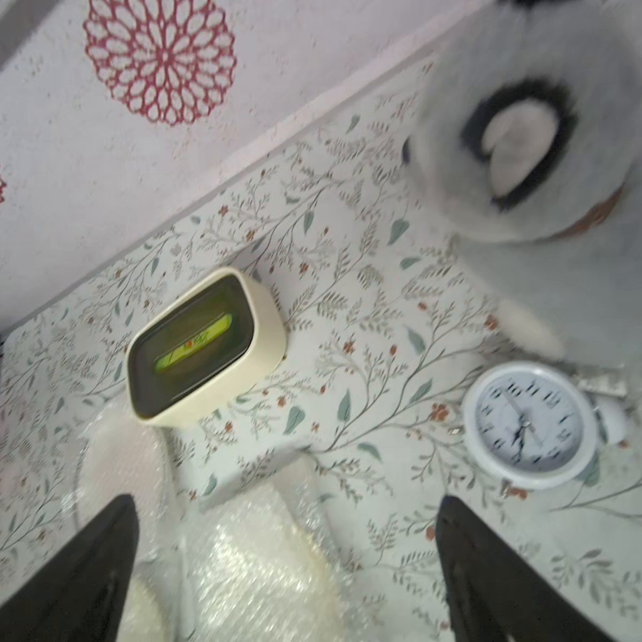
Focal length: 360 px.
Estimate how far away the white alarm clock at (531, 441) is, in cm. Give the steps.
True span ≈ 8.3 cm
Endpoints: (509, 484), (566, 375)
Apparent span = √((566 - 509)² + (484 - 375)²) = 123 px
Depth = focal length · true span / apparent span = 360 · 8.3 / 123 = 24.3 cm
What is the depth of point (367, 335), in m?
0.39
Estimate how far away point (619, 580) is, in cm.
24.7
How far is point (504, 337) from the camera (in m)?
0.32
